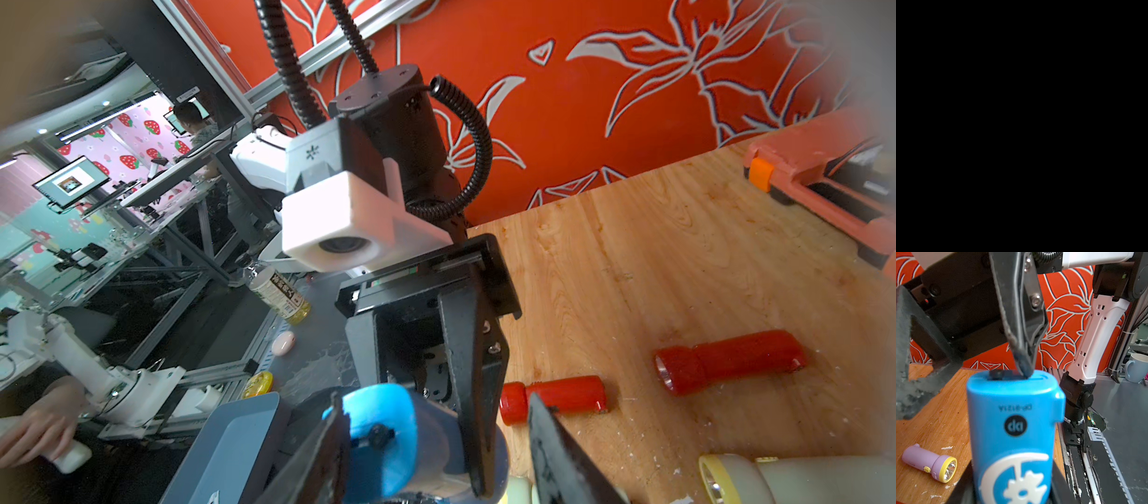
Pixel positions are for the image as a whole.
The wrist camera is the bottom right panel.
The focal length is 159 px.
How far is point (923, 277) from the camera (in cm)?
10.6
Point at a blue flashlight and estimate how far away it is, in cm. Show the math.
Location: (1013, 432)
Edge pixels: (971, 444), (1054, 444)
Size in pixels = 1054 - 971 = 83 px
Physical size ≈ 3.3 cm
Distance = focal length · physical size / size in pixels = 159 · 3.3 / 83 = 6.3 cm
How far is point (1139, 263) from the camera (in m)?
0.280
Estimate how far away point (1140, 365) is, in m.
0.656
